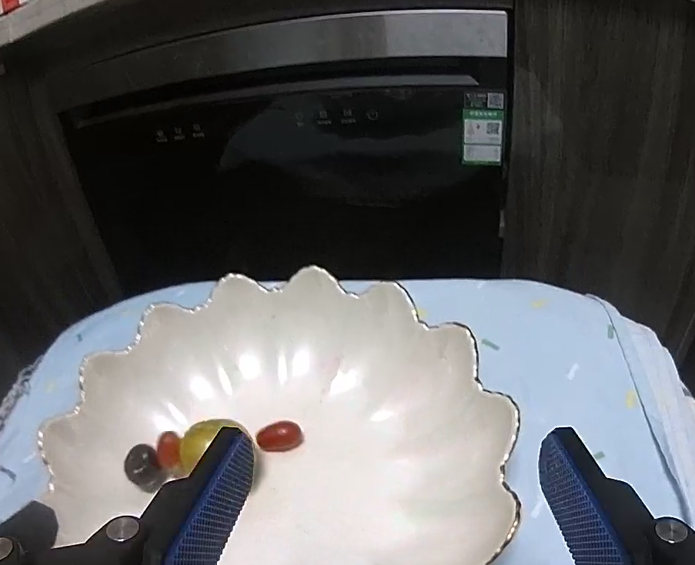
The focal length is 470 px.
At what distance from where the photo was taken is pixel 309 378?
0.326m

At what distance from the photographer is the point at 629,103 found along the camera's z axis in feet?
1.348

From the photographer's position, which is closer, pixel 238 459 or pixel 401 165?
pixel 238 459

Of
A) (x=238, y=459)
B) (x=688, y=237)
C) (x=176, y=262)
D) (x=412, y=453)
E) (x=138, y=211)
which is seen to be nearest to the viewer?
(x=238, y=459)

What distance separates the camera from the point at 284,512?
0.255m

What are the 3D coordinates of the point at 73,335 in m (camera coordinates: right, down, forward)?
(-0.274, 0.049, 0.413)

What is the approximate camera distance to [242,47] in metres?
0.455

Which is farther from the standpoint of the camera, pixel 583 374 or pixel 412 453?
pixel 583 374

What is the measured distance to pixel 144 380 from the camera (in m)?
0.307

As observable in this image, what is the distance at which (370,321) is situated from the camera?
31.4cm

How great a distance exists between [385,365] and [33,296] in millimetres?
543

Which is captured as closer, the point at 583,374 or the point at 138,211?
the point at 583,374

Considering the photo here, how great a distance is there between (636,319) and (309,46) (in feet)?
1.822

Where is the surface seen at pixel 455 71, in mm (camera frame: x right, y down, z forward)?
(104, -215, 437)

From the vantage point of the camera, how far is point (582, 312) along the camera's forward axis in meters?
0.342

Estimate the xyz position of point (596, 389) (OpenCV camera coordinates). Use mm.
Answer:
(170, 74, 289)

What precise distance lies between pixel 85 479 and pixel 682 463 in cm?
37.7

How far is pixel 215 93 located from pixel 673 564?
0.554m

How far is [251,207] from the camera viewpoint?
0.585 metres

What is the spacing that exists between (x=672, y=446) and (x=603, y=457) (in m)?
0.050

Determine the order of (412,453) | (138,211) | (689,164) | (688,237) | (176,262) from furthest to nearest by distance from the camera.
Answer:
(176,262) > (138,211) > (688,237) > (689,164) > (412,453)

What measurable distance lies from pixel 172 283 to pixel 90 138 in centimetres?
25.5

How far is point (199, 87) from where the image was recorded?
49.5cm
